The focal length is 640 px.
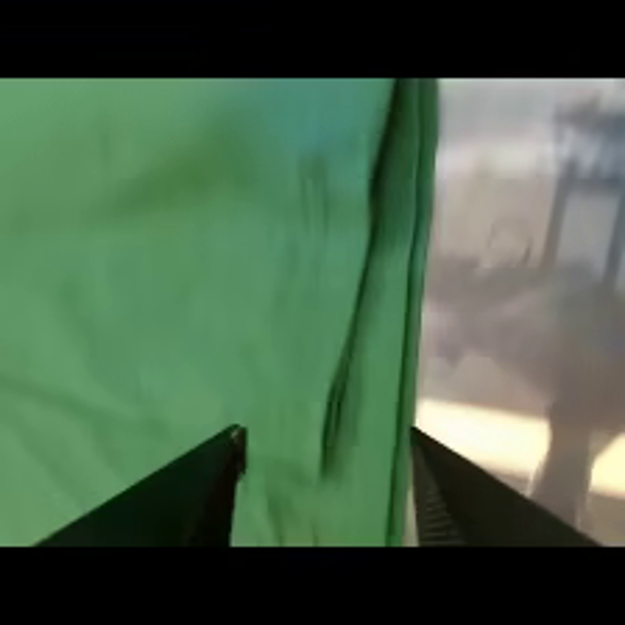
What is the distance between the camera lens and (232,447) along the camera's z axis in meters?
0.151

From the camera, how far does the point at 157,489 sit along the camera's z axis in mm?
125

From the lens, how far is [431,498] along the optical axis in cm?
14.1

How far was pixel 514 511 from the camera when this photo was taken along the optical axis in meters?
0.115

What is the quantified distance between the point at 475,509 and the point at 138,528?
60mm

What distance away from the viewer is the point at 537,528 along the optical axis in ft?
0.357

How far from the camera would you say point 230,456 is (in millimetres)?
148

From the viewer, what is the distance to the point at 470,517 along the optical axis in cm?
11.6

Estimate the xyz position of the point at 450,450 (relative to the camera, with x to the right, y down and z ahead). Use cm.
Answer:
(4.1, 2.4, 14.7)

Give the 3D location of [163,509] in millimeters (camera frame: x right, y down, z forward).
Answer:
(-20, 29, 116)

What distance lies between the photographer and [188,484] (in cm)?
12.7

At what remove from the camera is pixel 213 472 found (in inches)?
5.35

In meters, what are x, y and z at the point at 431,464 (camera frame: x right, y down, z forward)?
(0.035, 0.026, 0.140)
